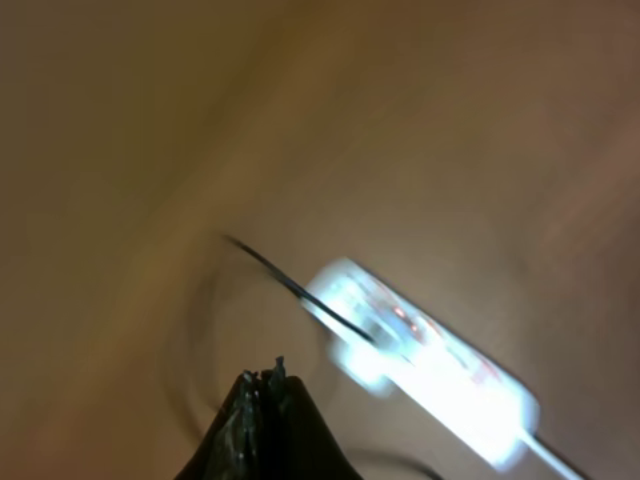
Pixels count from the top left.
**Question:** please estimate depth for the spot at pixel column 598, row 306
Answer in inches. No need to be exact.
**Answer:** 15

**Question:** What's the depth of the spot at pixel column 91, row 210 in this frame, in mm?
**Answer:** 484

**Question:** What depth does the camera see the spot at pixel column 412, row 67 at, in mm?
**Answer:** 500

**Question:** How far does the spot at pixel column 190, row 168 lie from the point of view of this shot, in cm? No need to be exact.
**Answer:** 56

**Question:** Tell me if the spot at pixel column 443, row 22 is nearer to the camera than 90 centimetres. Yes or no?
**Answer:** yes

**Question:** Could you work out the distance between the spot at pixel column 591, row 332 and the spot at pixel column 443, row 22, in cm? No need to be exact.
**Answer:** 35

